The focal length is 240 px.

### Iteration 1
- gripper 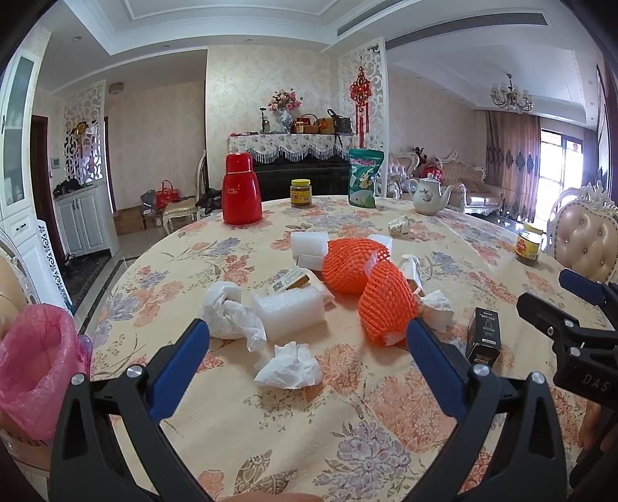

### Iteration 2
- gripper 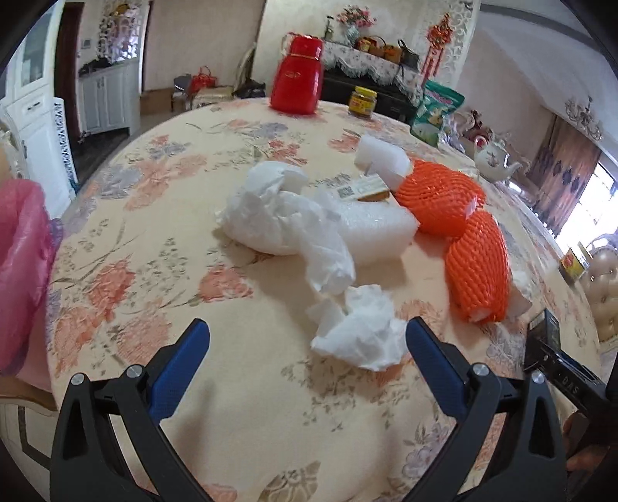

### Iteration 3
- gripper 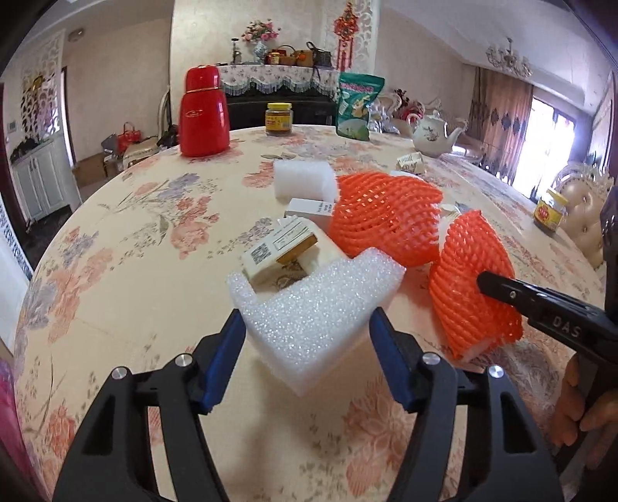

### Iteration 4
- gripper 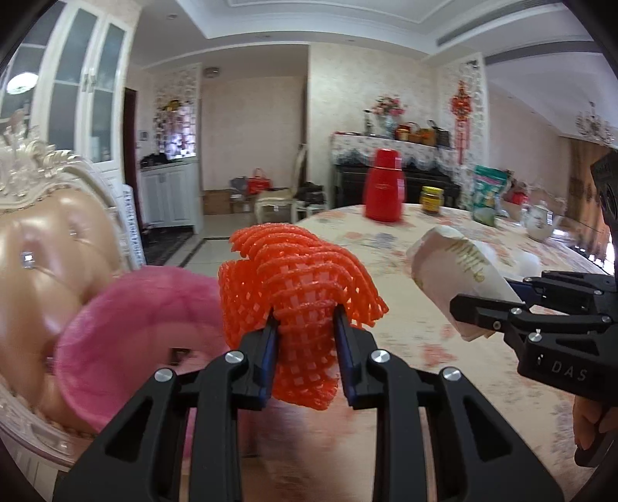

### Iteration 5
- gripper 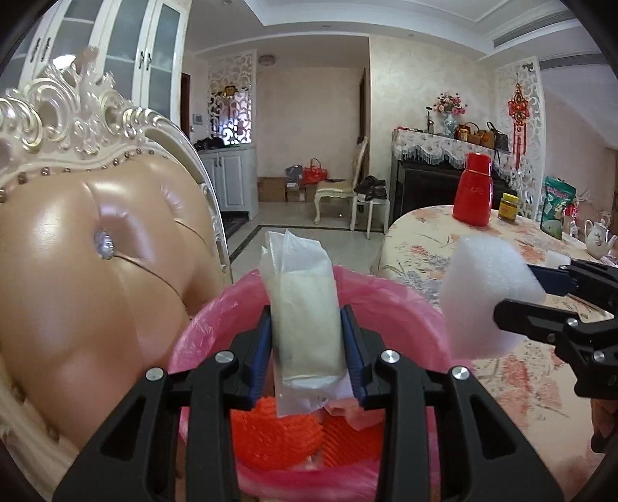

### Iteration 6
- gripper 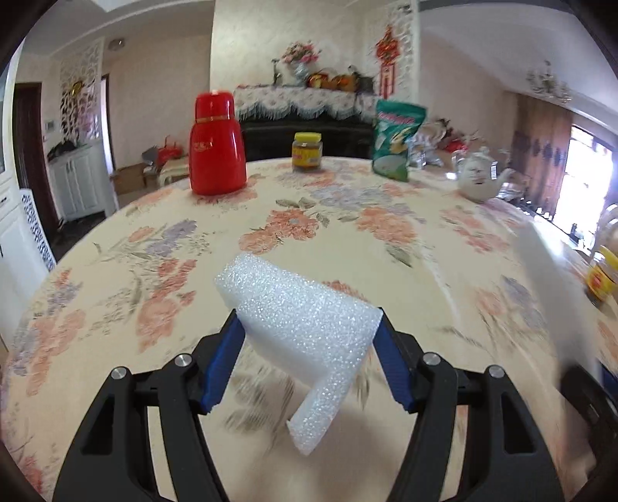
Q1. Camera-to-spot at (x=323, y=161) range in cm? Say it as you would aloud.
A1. Seventy-eight centimetres

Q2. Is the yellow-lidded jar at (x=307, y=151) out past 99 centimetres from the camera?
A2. No

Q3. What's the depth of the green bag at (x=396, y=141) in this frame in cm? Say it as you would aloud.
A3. Fifty-nine centimetres

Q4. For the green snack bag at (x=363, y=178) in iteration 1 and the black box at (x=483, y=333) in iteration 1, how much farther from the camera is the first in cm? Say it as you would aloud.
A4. Sixty-nine centimetres

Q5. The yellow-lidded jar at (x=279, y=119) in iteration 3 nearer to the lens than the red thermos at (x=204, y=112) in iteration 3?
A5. No

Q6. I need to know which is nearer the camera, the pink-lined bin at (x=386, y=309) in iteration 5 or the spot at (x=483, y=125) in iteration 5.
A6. The pink-lined bin at (x=386, y=309) in iteration 5

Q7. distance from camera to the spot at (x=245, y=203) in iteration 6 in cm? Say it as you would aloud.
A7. Forty-five centimetres

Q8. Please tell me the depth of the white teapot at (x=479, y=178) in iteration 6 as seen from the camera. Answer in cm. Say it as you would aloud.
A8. Fifty-two centimetres

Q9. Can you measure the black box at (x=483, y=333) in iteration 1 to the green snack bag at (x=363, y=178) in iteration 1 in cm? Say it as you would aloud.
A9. Eighty centimetres

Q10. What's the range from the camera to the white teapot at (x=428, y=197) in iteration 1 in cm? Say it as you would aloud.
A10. Eighty-four centimetres

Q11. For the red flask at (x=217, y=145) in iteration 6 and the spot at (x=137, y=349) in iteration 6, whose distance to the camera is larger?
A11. The red flask at (x=217, y=145) in iteration 6

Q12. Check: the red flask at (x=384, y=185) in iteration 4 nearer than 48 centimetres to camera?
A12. No

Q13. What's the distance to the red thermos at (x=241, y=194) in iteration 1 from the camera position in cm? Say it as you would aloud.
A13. Seventy-three centimetres

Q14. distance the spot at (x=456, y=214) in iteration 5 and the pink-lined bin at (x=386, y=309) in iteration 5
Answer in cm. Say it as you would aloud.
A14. Sixty-two centimetres

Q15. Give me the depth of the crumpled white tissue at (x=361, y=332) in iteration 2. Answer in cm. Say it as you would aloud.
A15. Thirteen centimetres

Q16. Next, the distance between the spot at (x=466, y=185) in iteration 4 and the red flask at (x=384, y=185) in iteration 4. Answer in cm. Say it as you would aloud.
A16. Two hundred thirty-four centimetres

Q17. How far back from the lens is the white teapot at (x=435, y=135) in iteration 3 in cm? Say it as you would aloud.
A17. Sixty-five centimetres

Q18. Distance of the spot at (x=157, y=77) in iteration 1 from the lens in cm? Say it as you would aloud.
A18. Two hundred twenty-five centimetres

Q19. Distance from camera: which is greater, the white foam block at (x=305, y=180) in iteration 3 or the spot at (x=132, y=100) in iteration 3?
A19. The spot at (x=132, y=100) in iteration 3

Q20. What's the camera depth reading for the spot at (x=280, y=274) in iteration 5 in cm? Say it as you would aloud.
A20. Twelve centimetres

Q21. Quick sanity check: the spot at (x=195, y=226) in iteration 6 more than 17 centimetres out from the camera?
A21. Yes

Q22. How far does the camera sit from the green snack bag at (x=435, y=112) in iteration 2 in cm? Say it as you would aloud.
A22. Sixty-four centimetres

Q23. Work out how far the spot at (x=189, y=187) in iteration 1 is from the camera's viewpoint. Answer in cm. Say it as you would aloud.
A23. Three hundred fifty-eight centimetres

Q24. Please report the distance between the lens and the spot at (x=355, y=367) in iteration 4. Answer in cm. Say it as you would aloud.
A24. Seven centimetres

